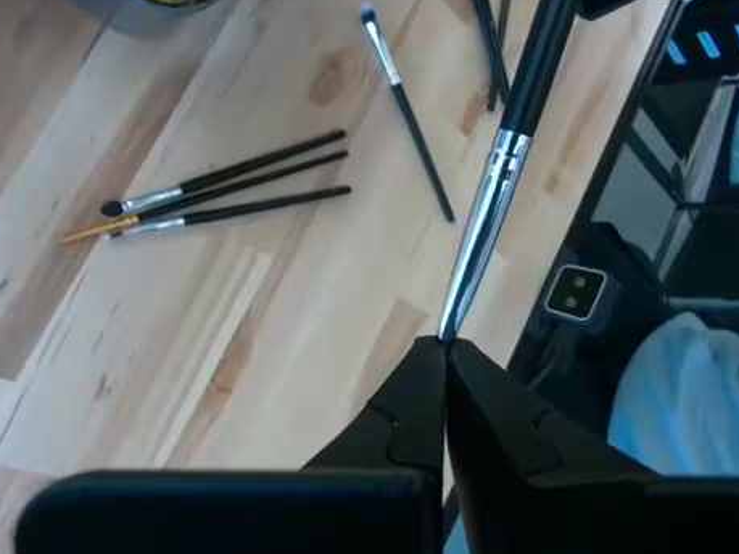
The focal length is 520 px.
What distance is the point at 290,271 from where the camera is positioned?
32.2 cm

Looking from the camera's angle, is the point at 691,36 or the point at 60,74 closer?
the point at 60,74

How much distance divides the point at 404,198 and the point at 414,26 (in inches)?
4.43

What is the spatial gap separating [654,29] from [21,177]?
20.37 inches

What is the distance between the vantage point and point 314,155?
12.52 inches

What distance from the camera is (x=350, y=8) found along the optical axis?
12.41 inches

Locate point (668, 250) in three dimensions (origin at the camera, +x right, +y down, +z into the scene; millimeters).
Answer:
(1209, -107, 2045)

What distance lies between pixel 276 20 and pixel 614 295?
32.0 centimetres

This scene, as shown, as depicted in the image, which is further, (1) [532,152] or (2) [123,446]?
(1) [532,152]

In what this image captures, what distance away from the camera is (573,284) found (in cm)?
42.0

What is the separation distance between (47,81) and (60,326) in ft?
0.38

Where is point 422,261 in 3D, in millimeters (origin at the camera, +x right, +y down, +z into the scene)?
(38, -11, 373)

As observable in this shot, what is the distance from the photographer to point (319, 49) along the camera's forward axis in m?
0.31

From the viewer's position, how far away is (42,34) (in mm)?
241

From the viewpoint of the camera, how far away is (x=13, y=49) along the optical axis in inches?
9.30

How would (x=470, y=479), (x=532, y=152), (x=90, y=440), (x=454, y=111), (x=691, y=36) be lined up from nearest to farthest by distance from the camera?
(x=470, y=479) < (x=90, y=440) < (x=454, y=111) < (x=532, y=152) < (x=691, y=36)

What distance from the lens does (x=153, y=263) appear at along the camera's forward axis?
28.0cm
